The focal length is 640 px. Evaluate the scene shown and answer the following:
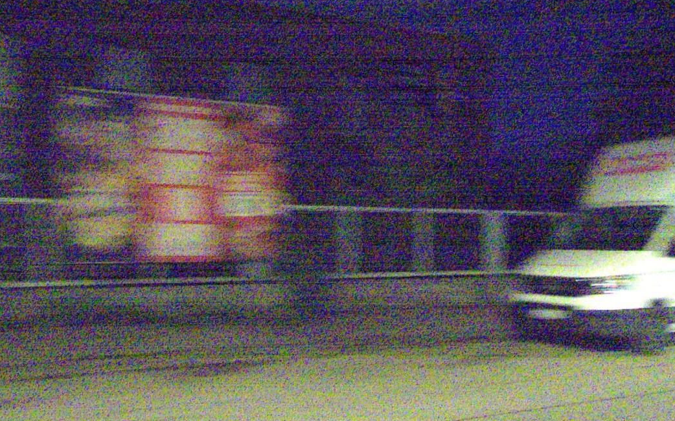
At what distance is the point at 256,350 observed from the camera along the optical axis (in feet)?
26.8

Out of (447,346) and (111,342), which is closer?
(111,342)

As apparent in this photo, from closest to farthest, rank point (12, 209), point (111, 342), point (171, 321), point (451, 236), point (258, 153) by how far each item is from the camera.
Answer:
point (111, 342), point (171, 321), point (258, 153), point (12, 209), point (451, 236)

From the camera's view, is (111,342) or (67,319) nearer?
(111,342)

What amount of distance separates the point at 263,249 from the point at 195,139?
83.8 inches

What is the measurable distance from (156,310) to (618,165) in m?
7.70

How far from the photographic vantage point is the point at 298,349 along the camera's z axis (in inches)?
334

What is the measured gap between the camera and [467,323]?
1046 cm

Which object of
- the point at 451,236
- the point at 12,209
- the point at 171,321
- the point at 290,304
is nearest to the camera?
the point at 171,321

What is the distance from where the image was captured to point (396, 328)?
9.59 metres

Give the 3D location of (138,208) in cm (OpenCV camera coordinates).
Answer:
(-315, -3, 990)

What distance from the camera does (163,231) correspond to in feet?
33.1

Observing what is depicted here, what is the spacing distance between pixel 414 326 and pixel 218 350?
3387 millimetres

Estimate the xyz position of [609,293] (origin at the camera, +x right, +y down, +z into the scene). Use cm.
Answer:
(367, 110, 892)

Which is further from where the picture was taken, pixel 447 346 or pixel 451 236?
pixel 451 236

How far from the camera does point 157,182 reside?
10052mm

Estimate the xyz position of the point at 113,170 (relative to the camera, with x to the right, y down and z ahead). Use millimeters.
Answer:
(-3492, -596, 9733)

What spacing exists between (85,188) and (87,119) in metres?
1.02

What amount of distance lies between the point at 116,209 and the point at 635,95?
616 inches

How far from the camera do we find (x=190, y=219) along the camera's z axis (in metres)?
10.3

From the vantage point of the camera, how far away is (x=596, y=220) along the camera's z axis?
452 inches

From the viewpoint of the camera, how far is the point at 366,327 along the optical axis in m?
9.68

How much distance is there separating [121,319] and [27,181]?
7.30 metres
